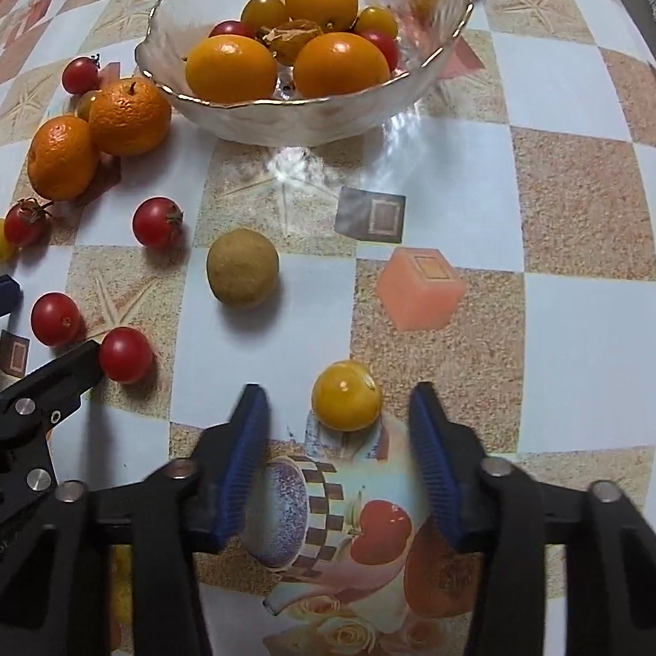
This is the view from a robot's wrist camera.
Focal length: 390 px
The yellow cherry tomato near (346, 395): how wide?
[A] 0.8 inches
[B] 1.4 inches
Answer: A
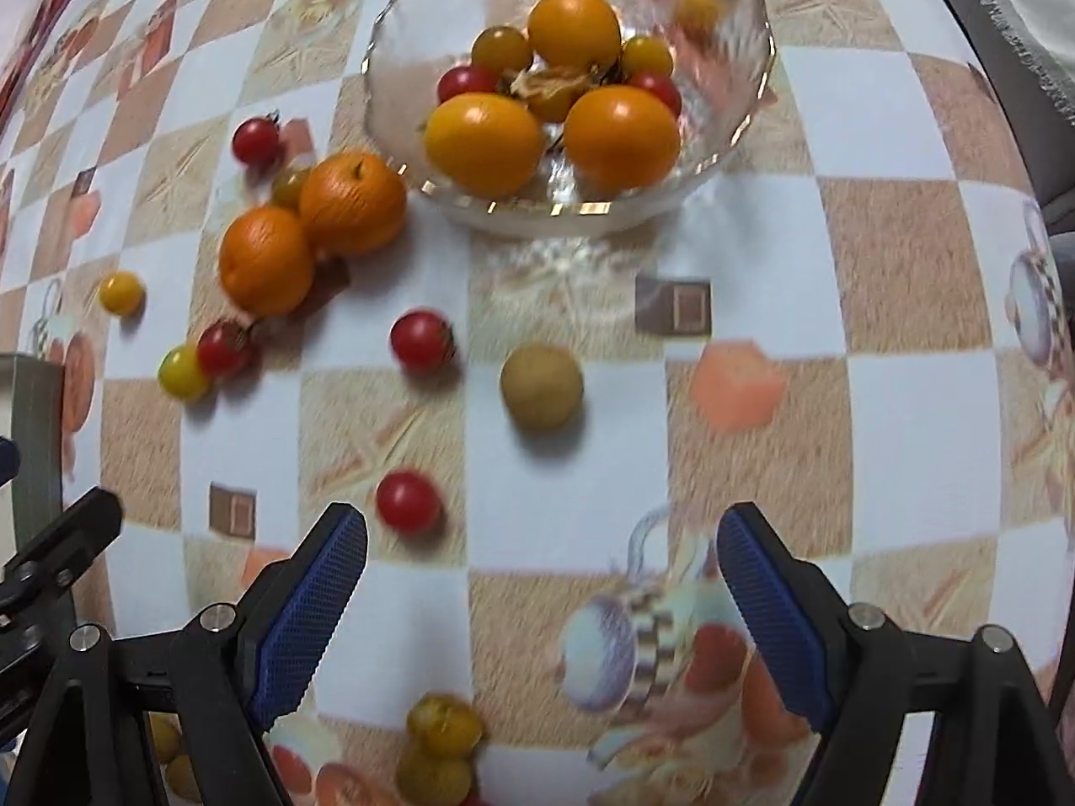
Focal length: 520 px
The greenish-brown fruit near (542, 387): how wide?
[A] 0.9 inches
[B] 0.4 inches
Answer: A
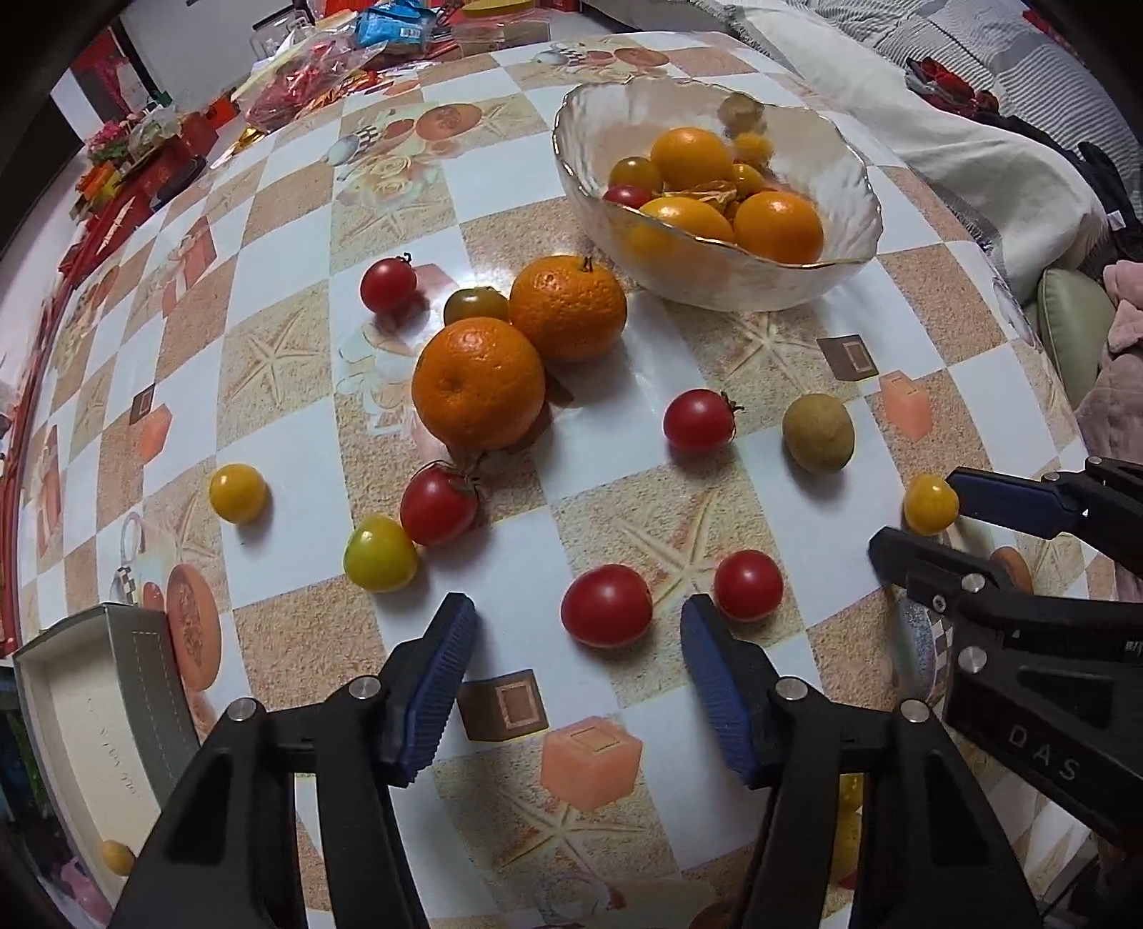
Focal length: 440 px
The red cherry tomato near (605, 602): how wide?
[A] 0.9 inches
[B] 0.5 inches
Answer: A
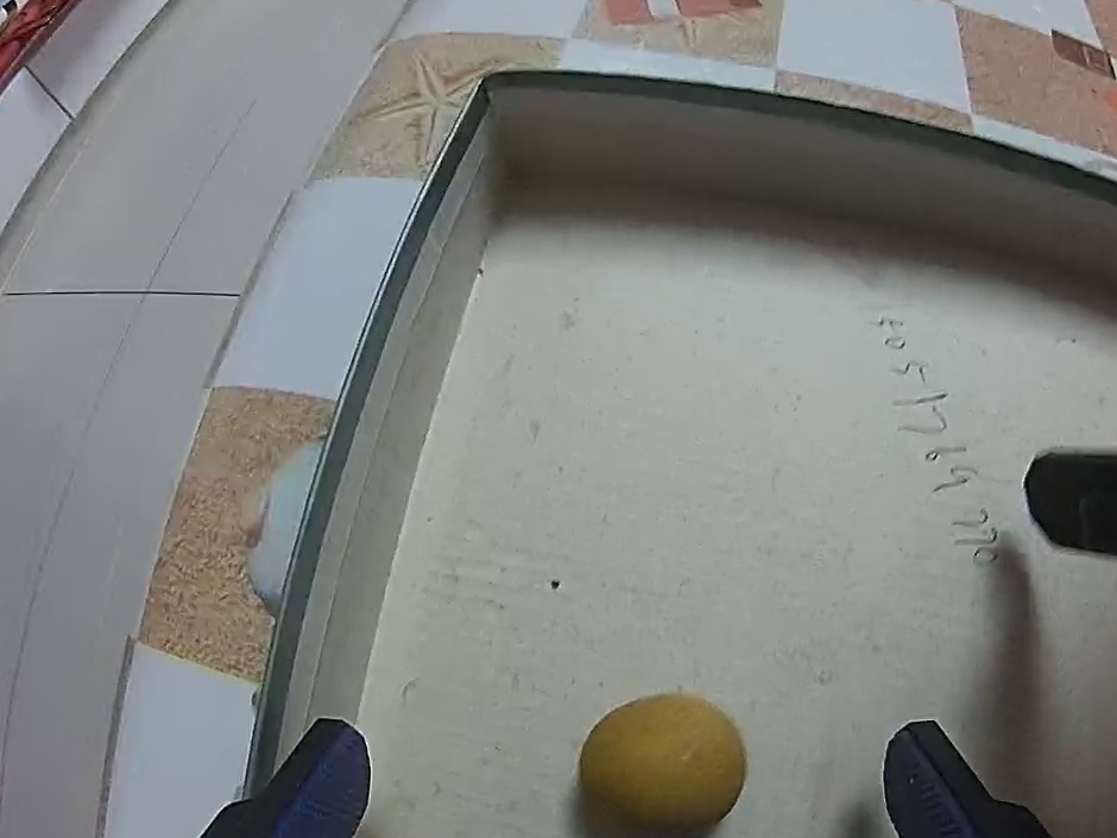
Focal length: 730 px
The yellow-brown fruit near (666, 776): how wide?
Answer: 1.1 inches
